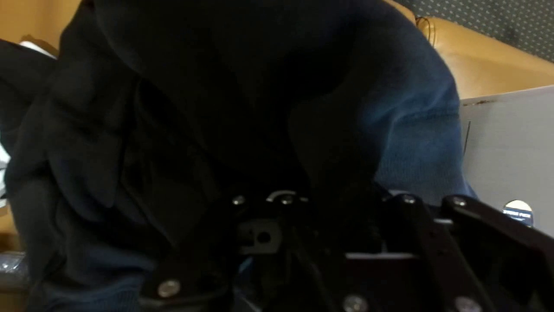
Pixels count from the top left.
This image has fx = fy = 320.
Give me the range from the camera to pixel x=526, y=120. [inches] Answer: Close to 11.3 in.
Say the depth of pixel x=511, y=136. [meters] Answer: Around 0.299 m.
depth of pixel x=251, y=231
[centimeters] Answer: Maybe 11.6 cm.
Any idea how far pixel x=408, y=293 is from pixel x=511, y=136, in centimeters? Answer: That's roughly 29.0 cm.
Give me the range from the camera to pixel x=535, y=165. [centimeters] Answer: Somewhere near 27.1 cm.
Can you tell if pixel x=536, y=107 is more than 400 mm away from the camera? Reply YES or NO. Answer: NO
